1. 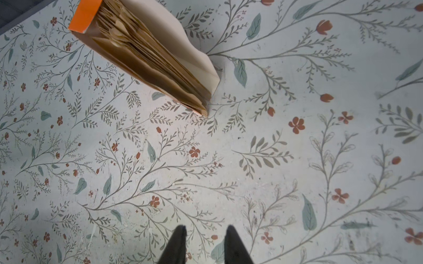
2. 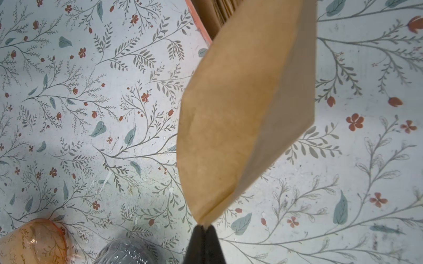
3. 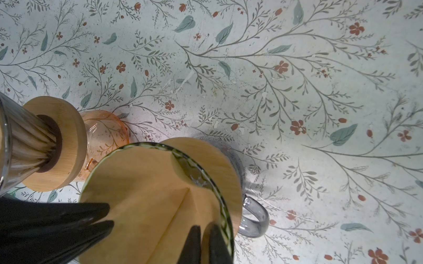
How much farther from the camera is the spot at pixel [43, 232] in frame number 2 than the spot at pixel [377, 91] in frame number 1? 10.1 cm.
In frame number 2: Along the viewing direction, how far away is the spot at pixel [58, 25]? Around 30.4 cm.
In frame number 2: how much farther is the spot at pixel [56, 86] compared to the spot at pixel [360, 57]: Around 10.4 cm.
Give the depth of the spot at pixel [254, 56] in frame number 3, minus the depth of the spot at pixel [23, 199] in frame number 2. -7.5 cm.
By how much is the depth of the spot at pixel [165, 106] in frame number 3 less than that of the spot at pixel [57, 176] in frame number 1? 4.7 cm.
